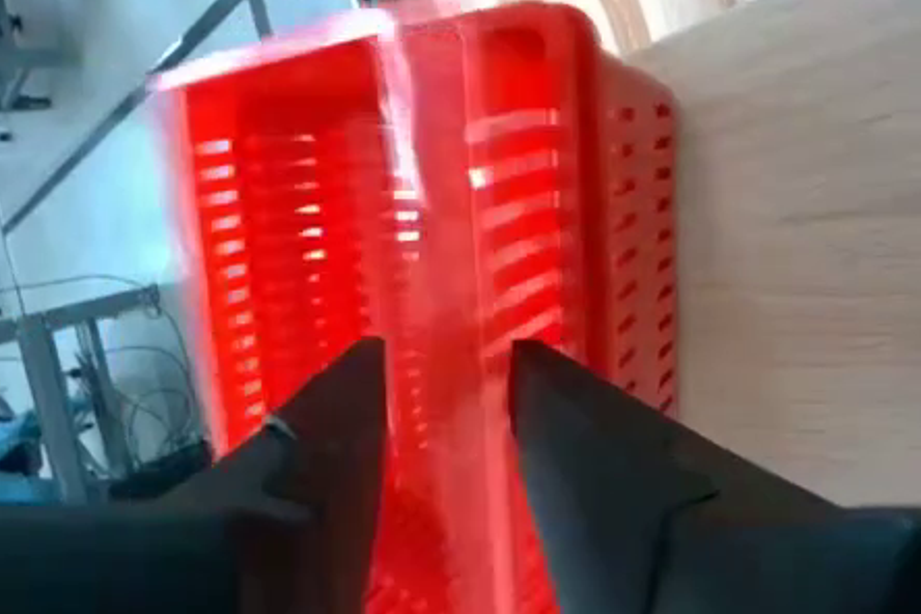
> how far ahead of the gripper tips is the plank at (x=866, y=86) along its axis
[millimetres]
about 41 mm
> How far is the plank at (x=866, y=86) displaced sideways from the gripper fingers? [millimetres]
right by 83 mm
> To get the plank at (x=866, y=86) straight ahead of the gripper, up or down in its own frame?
up
